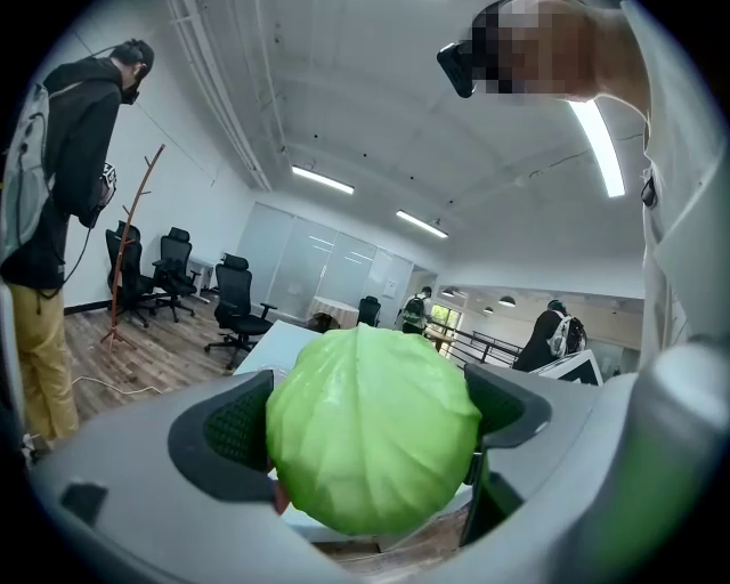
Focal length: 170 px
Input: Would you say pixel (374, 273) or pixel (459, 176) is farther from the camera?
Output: Pixel (374, 273)
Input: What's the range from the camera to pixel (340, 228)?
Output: About 13.1 feet
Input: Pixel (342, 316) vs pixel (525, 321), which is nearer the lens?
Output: Pixel (342, 316)
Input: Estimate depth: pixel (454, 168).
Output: About 8.2 feet
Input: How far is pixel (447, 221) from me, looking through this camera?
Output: About 12.8 feet
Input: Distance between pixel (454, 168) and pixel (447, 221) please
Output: About 5.1 feet
